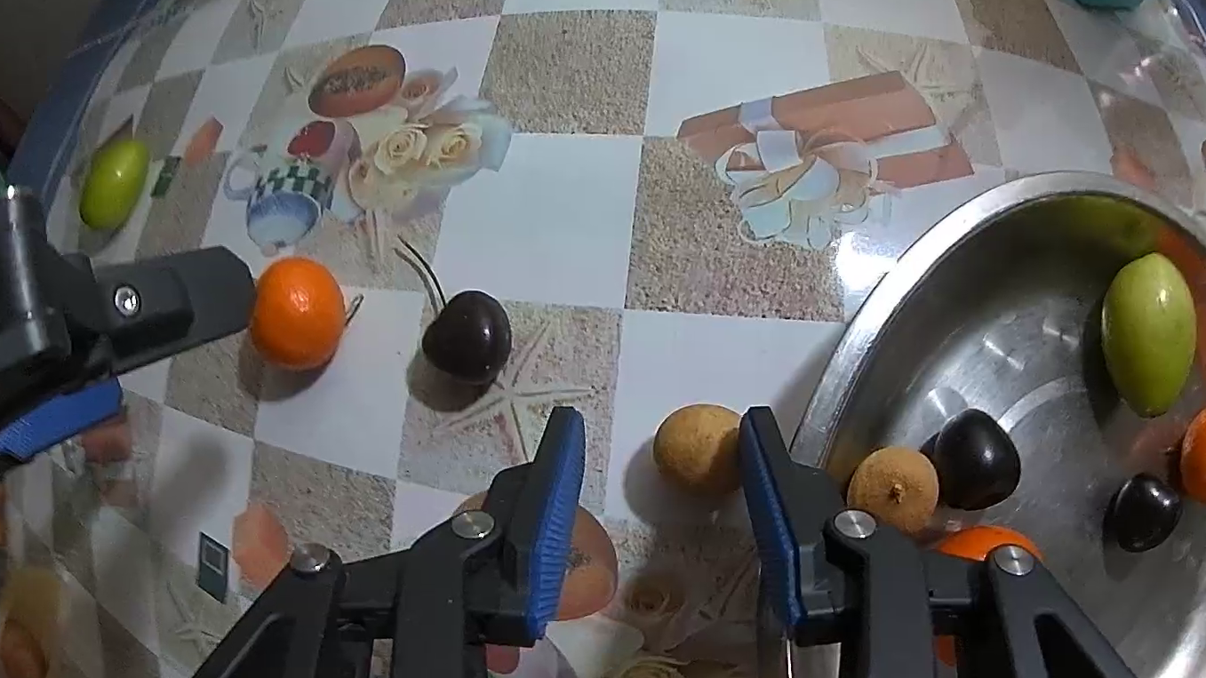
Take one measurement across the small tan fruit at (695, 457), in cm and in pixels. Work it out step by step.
Physical size ≈ 2.4 cm
Edges: (695, 495), (696, 403)
Size in the image = √((696 − 695)² + (495 − 403)²) = 92 px
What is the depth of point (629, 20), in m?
0.20
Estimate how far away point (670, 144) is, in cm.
18.2
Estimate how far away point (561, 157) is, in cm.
18.3
